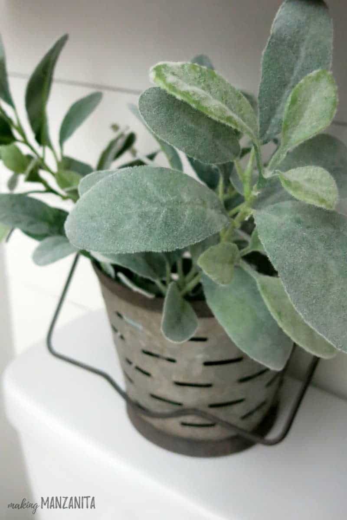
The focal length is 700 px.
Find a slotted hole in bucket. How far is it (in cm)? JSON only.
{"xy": [222, 361], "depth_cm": 54.5}
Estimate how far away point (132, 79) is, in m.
0.713
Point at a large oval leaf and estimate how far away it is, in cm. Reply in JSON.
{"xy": [145, 213], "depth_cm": 40.8}
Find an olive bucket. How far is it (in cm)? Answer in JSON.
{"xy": [188, 376], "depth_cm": 55.5}
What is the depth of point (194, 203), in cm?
42.7
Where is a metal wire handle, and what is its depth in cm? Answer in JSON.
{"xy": [183, 410], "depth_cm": 56.8}
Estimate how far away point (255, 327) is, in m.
0.482
